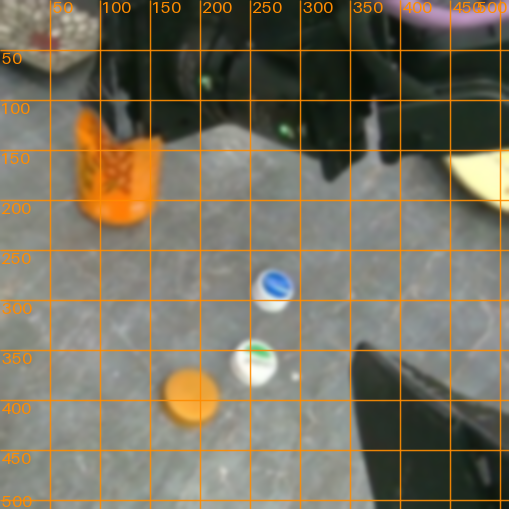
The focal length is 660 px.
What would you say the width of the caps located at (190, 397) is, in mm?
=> 41 millimeters
